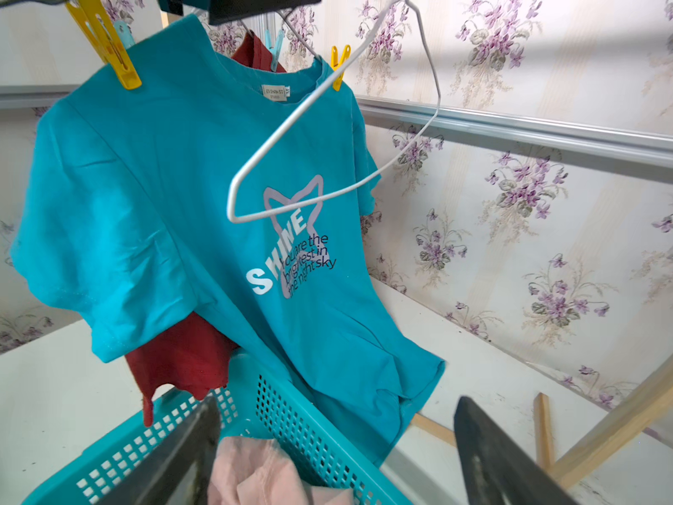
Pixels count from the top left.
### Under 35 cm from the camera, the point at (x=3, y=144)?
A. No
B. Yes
A.

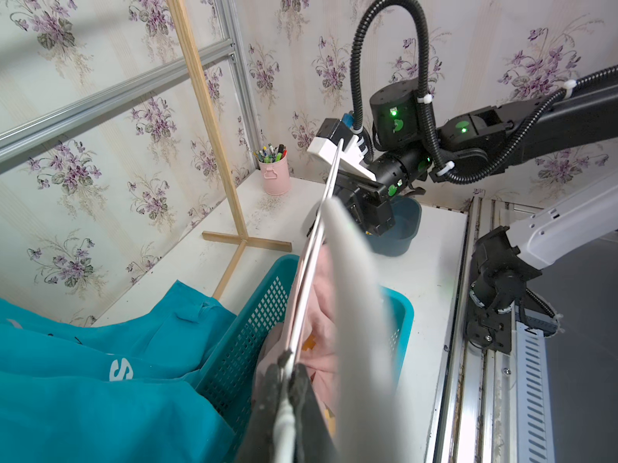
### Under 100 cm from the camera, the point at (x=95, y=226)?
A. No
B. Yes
B.

